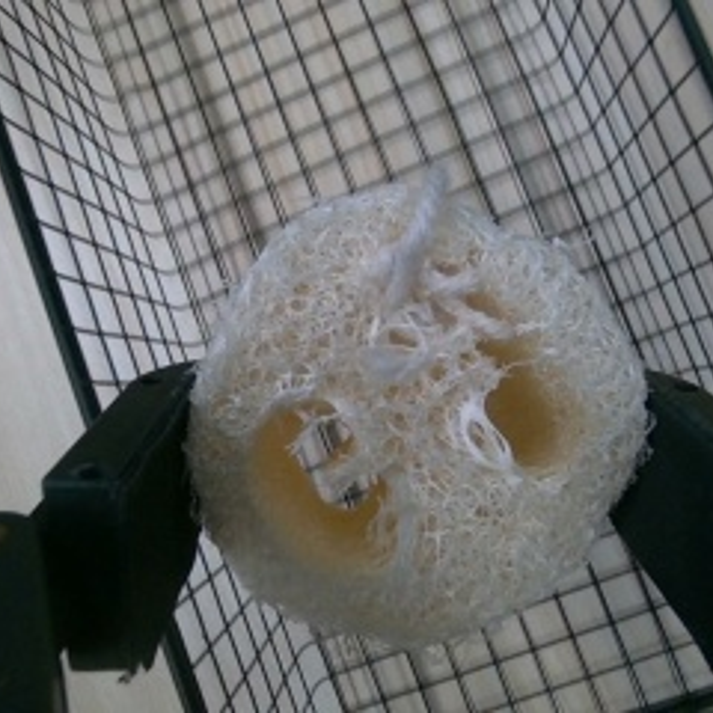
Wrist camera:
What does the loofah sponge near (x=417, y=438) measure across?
I'd put it at 5 centimetres.

